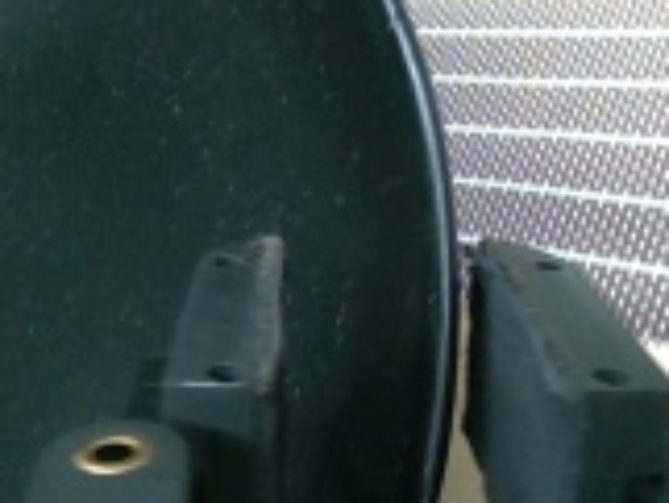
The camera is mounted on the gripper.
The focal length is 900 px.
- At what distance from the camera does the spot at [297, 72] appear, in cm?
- 15.5 cm
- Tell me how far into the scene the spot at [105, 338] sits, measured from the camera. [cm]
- 17.1 cm
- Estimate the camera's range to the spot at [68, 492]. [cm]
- 6.7 cm
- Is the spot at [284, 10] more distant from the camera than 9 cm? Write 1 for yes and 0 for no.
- 1
